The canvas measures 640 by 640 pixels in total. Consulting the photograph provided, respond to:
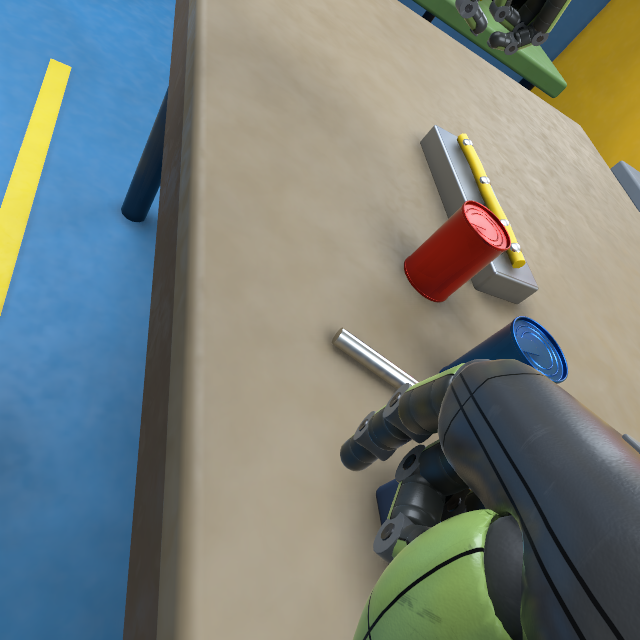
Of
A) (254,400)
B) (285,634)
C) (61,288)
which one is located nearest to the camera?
(285,634)

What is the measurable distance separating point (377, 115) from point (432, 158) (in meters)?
0.099

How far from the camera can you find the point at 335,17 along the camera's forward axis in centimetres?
84.8

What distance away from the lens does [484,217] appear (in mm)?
501

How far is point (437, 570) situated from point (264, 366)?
27.9cm

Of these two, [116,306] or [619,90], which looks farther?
[619,90]

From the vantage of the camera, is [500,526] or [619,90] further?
[619,90]

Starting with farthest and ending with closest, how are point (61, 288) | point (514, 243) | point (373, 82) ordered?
1. point (61, 288)
2. point (373, 82)
3. point (514, 243)

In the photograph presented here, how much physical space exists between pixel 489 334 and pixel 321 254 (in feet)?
0.711

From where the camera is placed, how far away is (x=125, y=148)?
154.6 cm

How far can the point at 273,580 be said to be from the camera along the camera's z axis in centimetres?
28.3

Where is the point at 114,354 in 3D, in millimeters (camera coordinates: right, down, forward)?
(-471, 79, 1160)

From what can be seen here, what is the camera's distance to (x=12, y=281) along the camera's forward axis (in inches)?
44.27

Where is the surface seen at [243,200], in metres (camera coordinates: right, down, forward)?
(-0.068, -0.107, 0.453)

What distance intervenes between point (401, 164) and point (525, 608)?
650 mm

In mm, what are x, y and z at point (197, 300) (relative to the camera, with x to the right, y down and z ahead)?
(-88, -14, 365)

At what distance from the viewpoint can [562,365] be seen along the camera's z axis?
0.419 metres

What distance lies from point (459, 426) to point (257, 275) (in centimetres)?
30.8

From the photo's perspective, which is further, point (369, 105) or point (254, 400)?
point (369, 105)

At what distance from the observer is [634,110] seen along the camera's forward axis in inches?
126.11

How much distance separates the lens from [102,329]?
1.178 m

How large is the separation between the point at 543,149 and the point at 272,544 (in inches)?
42.63

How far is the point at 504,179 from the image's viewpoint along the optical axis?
86.0 centimetres
